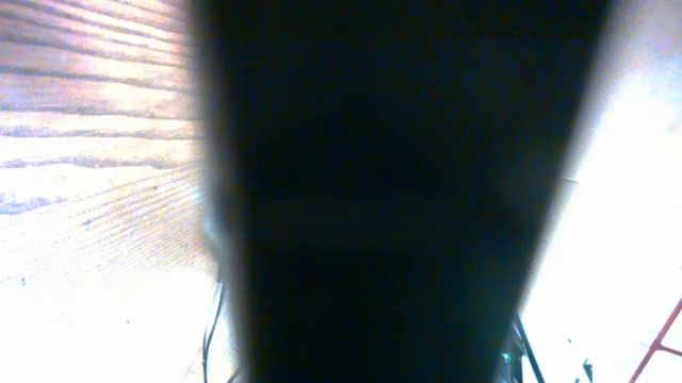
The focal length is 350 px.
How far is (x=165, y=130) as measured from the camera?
0.226 metres

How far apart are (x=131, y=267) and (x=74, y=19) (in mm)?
152

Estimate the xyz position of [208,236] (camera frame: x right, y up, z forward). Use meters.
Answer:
(-0.122, -0.041, 0.313)

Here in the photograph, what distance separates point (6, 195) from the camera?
14.8cm

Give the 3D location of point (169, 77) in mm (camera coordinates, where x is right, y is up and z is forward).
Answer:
(-109, 72, 216)

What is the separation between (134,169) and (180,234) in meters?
0.078

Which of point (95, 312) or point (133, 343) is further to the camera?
point (133, 343)

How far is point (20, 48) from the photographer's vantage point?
0.453ft

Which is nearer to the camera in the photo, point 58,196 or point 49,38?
point 49,38

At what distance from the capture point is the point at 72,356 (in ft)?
0.679

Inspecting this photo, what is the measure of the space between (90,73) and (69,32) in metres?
0.020

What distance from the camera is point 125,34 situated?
0.586 feet

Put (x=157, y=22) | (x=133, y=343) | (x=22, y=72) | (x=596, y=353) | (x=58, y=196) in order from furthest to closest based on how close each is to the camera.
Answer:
1. (x=596, y=353)
2. (x=133, y=343)
3. (x=157, y=22)
4. (x=58, y=196)
5. (x=22, y=72)

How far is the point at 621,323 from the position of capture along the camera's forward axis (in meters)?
2.686

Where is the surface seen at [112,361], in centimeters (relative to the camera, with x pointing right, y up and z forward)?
(-16.2, -11.9, 24.0)

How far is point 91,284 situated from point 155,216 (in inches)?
2.18

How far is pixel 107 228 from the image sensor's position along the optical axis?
0.203 meters

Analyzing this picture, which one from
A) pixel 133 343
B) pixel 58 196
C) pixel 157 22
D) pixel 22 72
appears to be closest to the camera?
pixel 22 72

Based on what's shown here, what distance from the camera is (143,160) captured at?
21.4 cm

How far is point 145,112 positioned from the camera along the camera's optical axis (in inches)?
8.09

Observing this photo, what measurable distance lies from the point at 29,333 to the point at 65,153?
96 millimetres

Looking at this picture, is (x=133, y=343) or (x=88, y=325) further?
(x=133, y=343)

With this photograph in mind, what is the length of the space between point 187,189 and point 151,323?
4.35 inches
